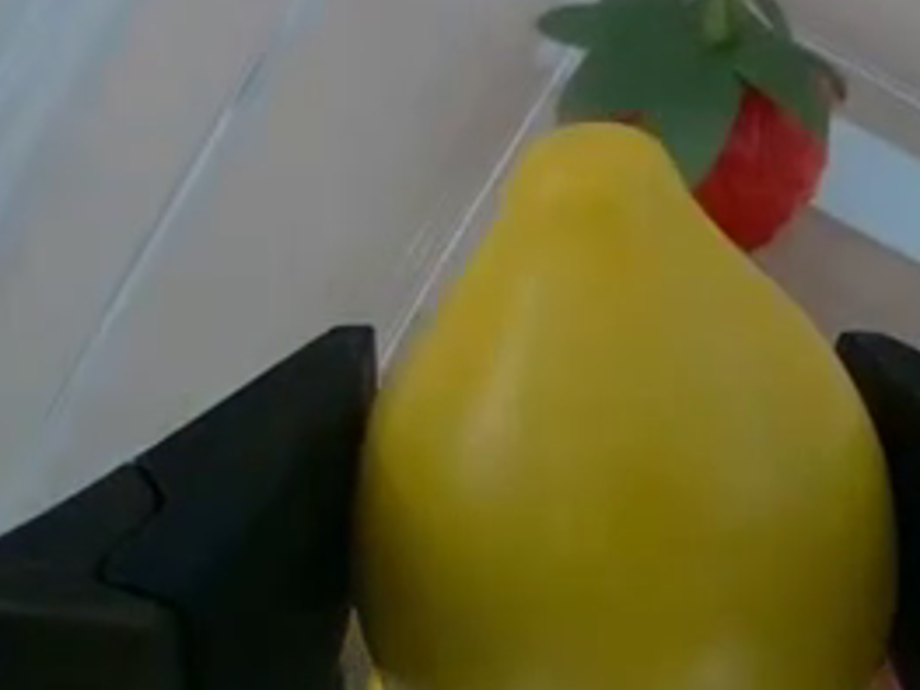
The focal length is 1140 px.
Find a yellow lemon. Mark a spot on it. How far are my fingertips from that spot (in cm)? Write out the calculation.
Where the fingertips would meet: pixel (608, 387), depth ≈ 11.0 cm
Yellow lemon: pixel (620, 439), depth ≈ 8.0 cm
Forward = object depth − fingertip depth = 8.0 − 11.0 = -3.0 cm
Right of the fingertips ≈ -0.2 cm
Down from the fingertips ≈ -0.1 cm
Distance = √(forward² + right² + down²) = √((-3.0)² + (-0.2)² + (-0.1)²) = 3.0 cm
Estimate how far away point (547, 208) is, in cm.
8.7
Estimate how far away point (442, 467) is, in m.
0.083
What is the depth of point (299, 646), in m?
0.081
